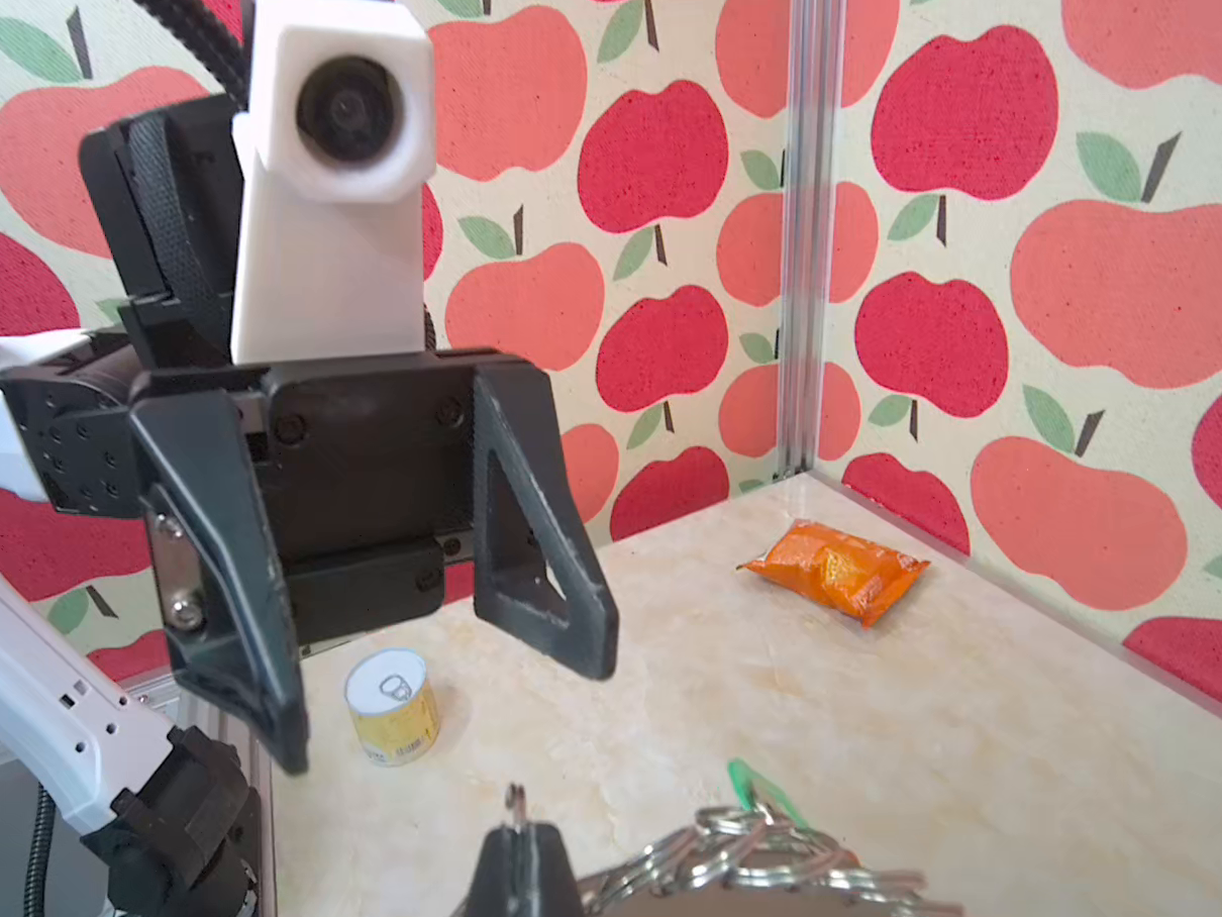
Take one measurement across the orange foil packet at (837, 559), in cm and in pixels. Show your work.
Real span ≈ 7.7 cm
Edge pixels: (817, 603), (850, 533)
Apparent span = √((850 - 817)² + (603 - 533)²) = 77 px
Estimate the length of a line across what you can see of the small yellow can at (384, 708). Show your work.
Real span ≈ 7.0 cm
Edge pixels: (350, 718), (432, 696)
Apparent span = √((432 - 350)² + (718 - 696)²) = 85 px
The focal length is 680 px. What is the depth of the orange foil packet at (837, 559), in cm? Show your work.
Distance from the camera = focal length × real span / apparent span = 680 × 7.7 / 77 = 68.0 cm
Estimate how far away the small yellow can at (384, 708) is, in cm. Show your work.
Distance from the camera = focal length × real span / apparent span = 680 × 7.0 / 85 = 56.0 cm
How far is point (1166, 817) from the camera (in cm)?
46.0
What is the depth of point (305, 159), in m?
0.138
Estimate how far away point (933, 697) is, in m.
0.571
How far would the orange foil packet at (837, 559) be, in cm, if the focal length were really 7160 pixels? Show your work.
Distance from the camera = focal length × real span / apparent span = 7160 × 7.7 / 77 = 716.0 cm
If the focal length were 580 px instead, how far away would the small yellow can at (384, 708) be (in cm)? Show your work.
Distance from the camera = focal length × real span / apparent span = 580 × 7.0 / 85 = 47.8 cm
